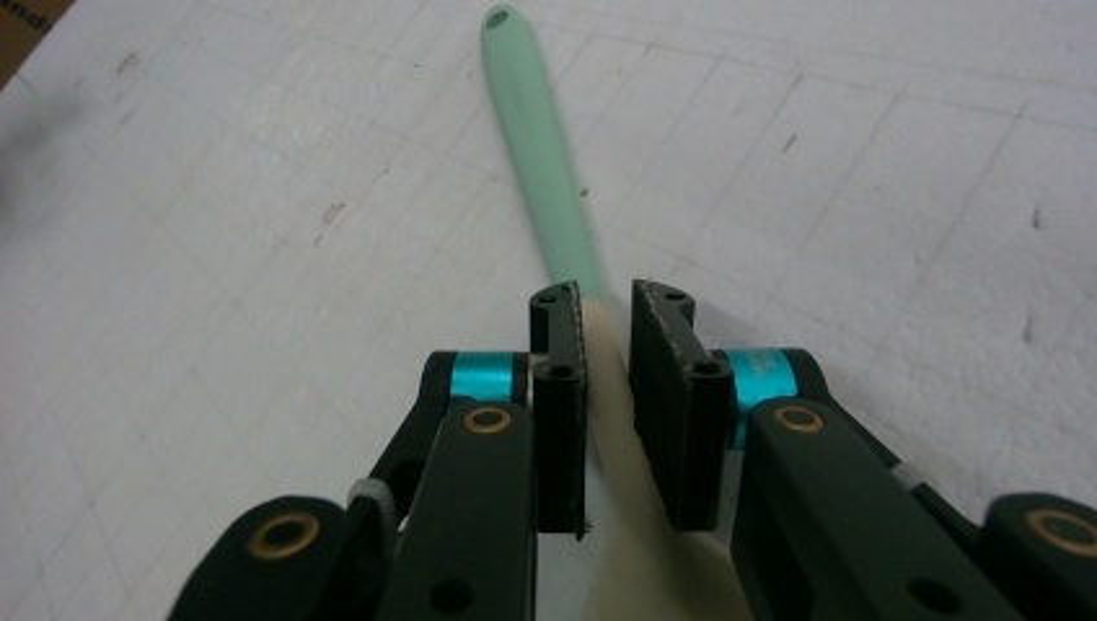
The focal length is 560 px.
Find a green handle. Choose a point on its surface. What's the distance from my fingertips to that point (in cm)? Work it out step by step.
Where the fingertips would meet: pixel (593, 341), depth ≈ 11.2 cm
Green handle: pixel (518, 89), depth ≈ 15.1 cm
Ahead = object depth - fingertip depth = 15.1 - 11.2 = 3.9 cm
Right of the fingertips ≈ -1.7 cm
Down from the fingertips ≈ -6.6 cm
Distance = √(ahead² + right² + down²) = √(3.9² + (-1.7)² + (-6.6)²) = 7.9 cm
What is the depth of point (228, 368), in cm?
16.2
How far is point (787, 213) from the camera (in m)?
0.106
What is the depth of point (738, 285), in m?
0.104
